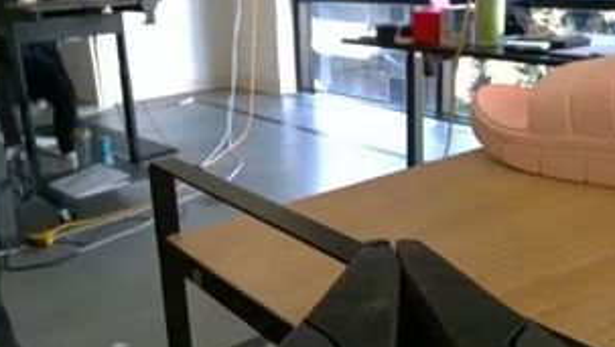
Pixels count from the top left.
(1) Compute the depth of the spot at column 74, row 299 in camera coordinates. (Unit: meters)
Solution: approx. 2.12m
(2) Hey, which is nearer the camera, the spot at column 86, row 311 or the spot at column 149, row 37?
Solution: the spot at column 86, row 311
(3) Need the farther of the spot at column 482, row 120 and the spot at column 124, row 268 from the camera.
Solution: the spot at column 124, row 268
(4) How far back from the lens is the spot at column 49, row 258 in meters?
Solution: approx. 2.45m
(5) Measure the straight-line distance from the spot at column 482, row 120 to the spot at column 74, row 299. (Unit: meters)
Solution: approx. 2.01m
(6) Depth of the spot at column 39, row 112 from the viewer in meters?
Solution: approx. 3.42m
